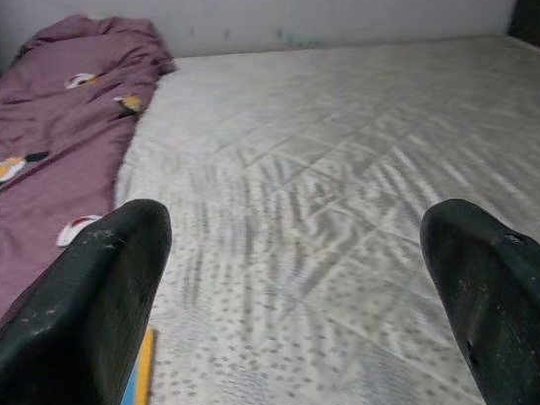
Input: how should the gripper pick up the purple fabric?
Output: Pinch a raised fold gently and lift slowly so it doesn't snag or drag.
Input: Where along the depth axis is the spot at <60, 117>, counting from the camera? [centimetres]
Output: The depth is 88.3 cm.
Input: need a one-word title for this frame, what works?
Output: Bedding
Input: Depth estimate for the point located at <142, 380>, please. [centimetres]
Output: That's 41.9 cm.
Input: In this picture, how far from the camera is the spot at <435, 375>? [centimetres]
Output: It's 41.3 cm away.
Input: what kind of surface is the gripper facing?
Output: a quilted, patterned bed surface
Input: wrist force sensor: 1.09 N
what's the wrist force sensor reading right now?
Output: The wrist force sensor reads 1.09 N.
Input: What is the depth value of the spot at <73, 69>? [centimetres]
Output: 108.5 cm, roughly.
